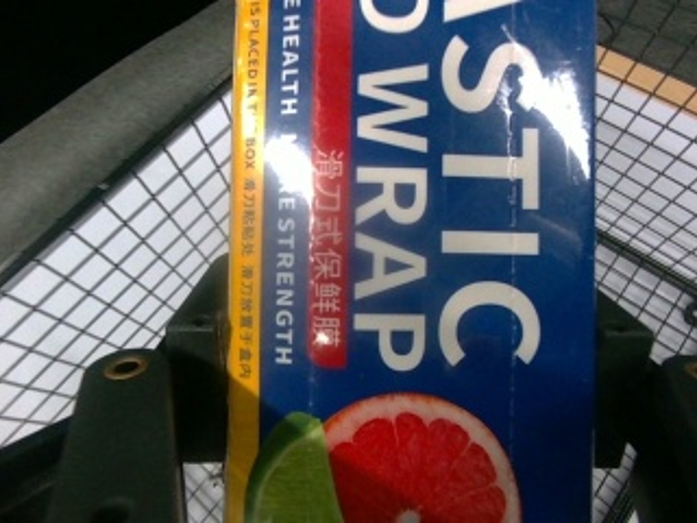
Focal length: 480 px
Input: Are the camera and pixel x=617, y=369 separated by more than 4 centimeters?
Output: Yes.
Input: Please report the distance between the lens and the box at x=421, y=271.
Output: 5.9 centimeters.
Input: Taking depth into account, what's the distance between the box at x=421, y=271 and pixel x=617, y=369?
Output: 3.3 centimeters.
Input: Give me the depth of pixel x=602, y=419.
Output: 6.8 centimeters.
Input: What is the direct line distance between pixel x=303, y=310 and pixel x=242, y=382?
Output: 1.2 centimeters.
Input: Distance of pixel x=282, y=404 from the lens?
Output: 6.0 centimeters.
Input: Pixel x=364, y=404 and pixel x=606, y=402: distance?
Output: 3.5 centimeters.
